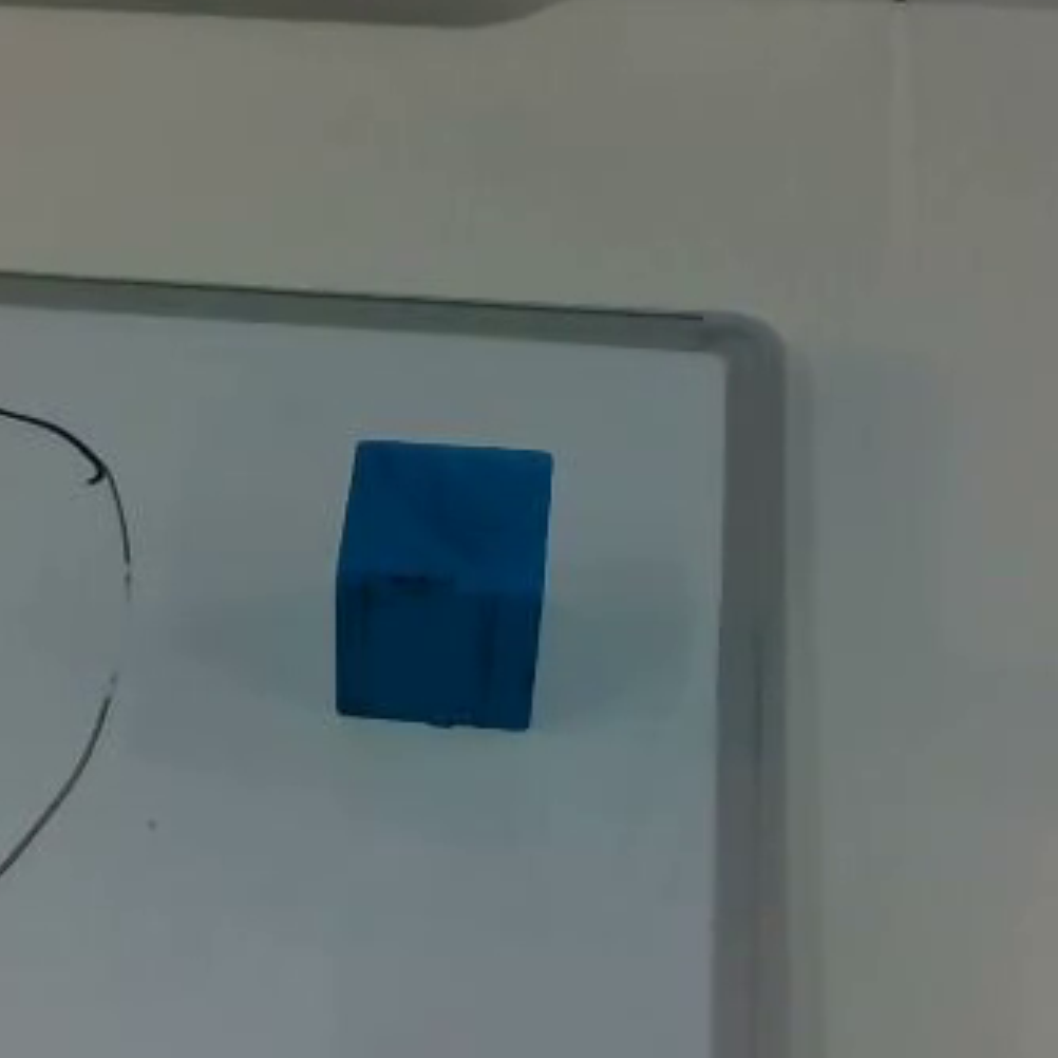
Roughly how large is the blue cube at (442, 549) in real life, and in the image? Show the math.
True size: about 6.8 cm
Edges: (431, 723), (449, 448)
Size in the image = sqrt((449 - 431)^2 + (723 - 448)^2) = 276 px
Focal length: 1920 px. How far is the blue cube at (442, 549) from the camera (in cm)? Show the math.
Depth = focal length * true size / size in the image = 1920 * 6.8 / 276 = 47.3 cm
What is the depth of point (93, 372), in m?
0.575
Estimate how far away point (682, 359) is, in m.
0.572
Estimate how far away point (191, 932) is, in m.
0.443
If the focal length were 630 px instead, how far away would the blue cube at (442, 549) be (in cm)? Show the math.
Depth = focal length * true size / size in the image = 630 * 6.8 / 276 = 15.5 cm
